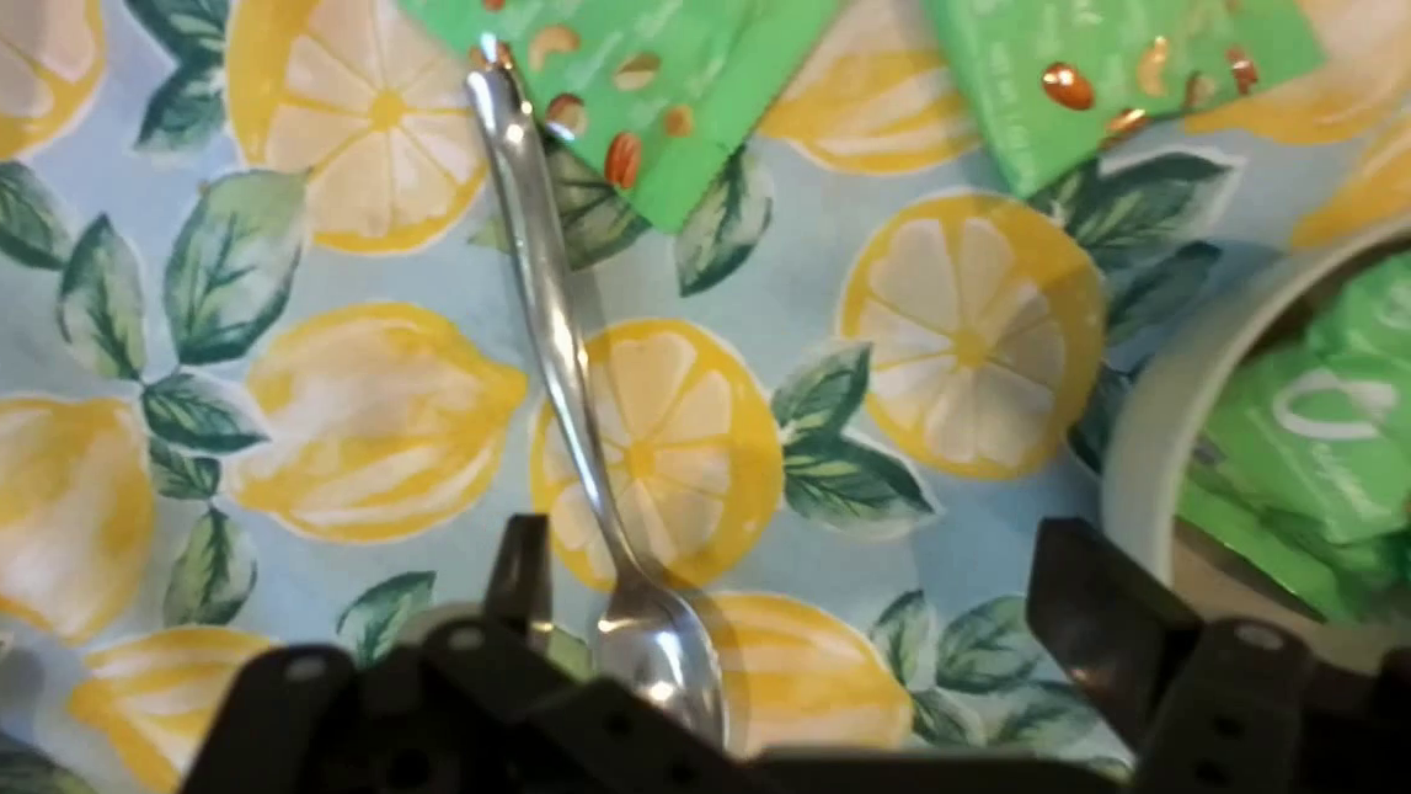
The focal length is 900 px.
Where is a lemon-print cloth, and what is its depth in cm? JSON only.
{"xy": [199, 441], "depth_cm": 25.5}
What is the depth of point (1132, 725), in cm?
13.3
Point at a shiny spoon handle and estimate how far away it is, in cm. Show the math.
Pixel: (501, 102)
Endpoints: (493, 64), (621, 574)
Size in the image = √((621 - 493)² + (574 - 64)²) = 526 px
Physical size ≈ 14.2 cm
Distance from the camera = focal length · physical size / size in the image = 900 · 14.2 / 526 = 24.3 cm
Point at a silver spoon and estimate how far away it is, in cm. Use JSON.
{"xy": [653, 650], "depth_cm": 26.6}
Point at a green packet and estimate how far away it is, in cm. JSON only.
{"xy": [1074, 69], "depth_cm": 22.2}
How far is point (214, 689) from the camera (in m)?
0.26
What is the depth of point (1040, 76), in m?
0.22
